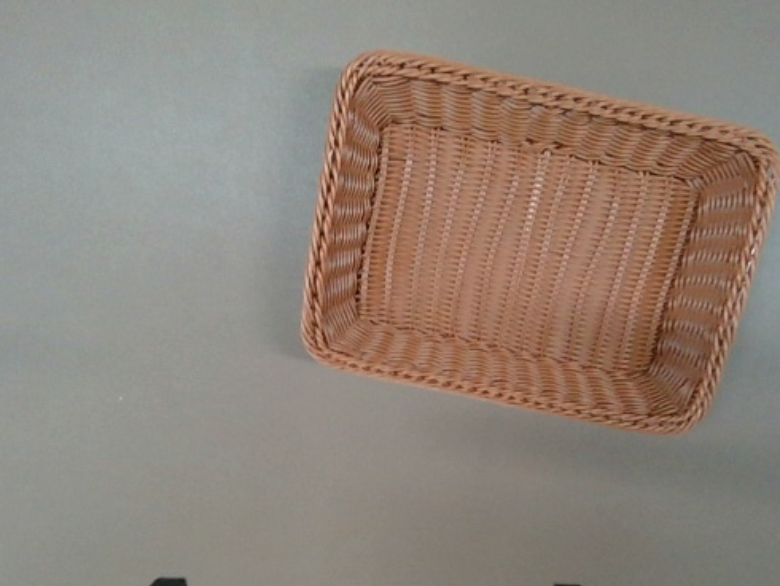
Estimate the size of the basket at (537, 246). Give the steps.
Real size ≈ 34.3 cm
Edges: (318, 199), (747, 290)
Apparent size = √((747 − 318)² + (290 − 199)²) = 439 px
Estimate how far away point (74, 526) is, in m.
0.62
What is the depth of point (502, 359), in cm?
55.2
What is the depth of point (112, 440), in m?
0.59
